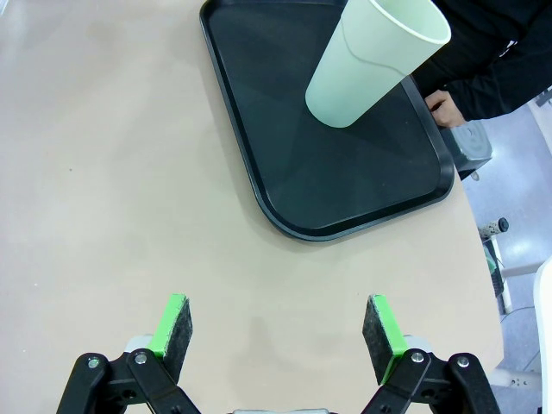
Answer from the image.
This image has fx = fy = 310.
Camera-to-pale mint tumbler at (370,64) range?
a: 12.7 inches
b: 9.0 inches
b: 9.0 inches
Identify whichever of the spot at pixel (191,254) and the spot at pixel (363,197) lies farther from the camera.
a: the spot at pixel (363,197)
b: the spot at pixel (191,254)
a: the spot at pixel (363,197)
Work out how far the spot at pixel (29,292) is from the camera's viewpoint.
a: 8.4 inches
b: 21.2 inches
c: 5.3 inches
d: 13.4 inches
a: 8.4 inches
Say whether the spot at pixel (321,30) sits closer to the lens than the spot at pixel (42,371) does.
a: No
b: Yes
a: No
